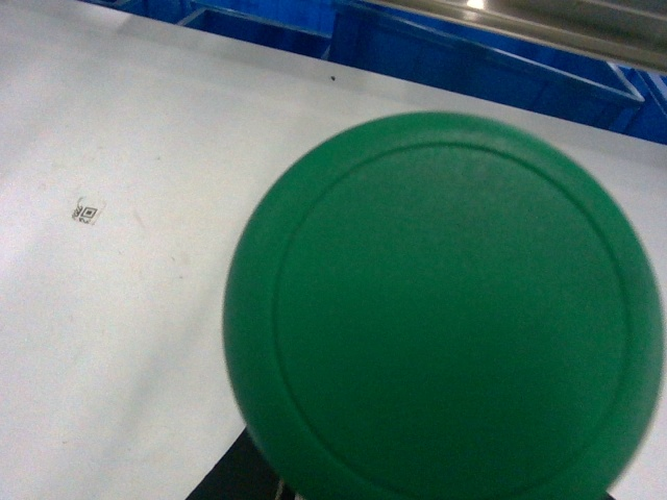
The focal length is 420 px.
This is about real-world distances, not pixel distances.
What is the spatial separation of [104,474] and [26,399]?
5.8 cm

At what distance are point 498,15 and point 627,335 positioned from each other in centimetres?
33.4

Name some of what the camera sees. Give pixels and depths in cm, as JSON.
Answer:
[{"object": "green button", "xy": [443, 313], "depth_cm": 6.3}]

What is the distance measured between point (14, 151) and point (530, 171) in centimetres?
35.7

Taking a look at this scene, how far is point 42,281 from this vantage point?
0.806ft

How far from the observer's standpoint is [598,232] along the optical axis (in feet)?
0.21

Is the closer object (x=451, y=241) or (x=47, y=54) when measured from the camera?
(x=451, y=241)

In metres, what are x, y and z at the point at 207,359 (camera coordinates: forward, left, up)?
(0.236, 0.076, -0.057)

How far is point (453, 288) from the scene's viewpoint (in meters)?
0.06

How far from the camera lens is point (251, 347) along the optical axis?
63 millimetres

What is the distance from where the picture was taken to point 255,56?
405 millimetres

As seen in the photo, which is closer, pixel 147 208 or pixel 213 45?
pixel 147 208

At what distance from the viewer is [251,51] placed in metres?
0.41

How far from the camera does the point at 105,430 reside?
20.8cm

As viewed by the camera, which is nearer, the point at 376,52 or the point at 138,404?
the point at 138,404

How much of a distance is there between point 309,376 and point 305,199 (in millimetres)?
27

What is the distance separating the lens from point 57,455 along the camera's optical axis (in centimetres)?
20.0

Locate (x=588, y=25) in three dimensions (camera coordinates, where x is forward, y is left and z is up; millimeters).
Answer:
(325, -191, 183)
